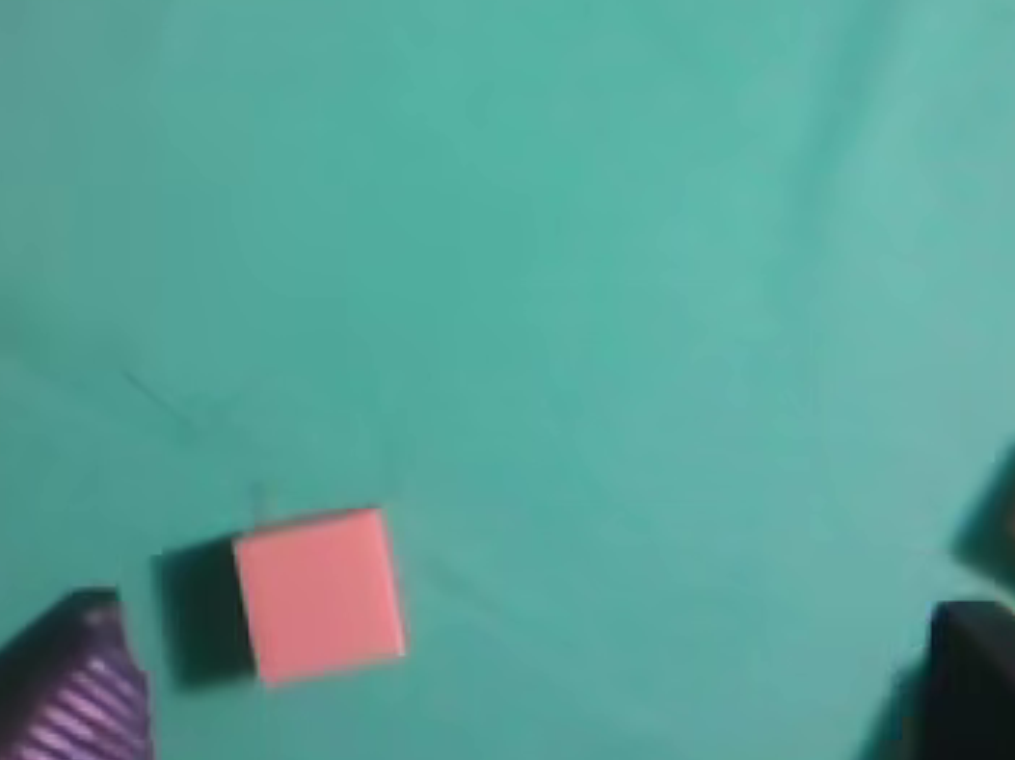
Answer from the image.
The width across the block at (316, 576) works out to 3.0 centimetres.
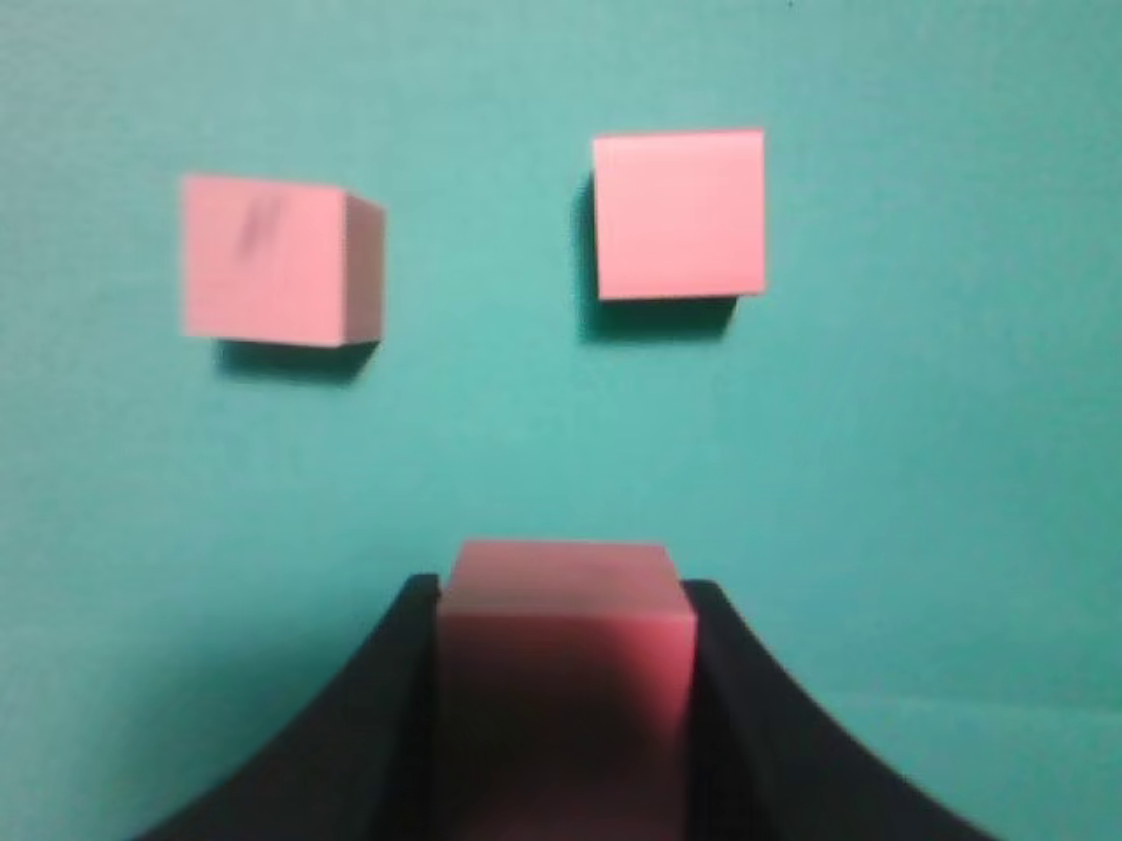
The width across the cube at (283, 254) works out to 4.1 centimetres.
